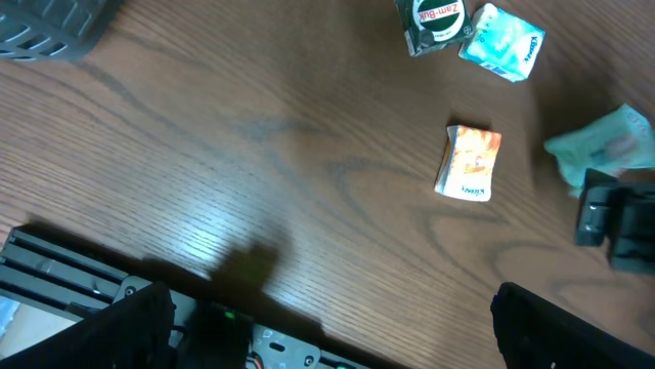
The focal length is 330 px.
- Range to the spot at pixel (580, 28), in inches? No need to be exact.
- 15 inches
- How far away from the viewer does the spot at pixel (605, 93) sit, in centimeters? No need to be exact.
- 40 centimeters
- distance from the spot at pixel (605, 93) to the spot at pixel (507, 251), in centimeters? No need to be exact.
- 23 centimeters
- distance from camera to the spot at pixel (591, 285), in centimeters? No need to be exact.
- 41 centimeters
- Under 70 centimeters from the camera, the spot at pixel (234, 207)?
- yes
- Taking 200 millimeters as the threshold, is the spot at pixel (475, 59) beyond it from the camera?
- yes
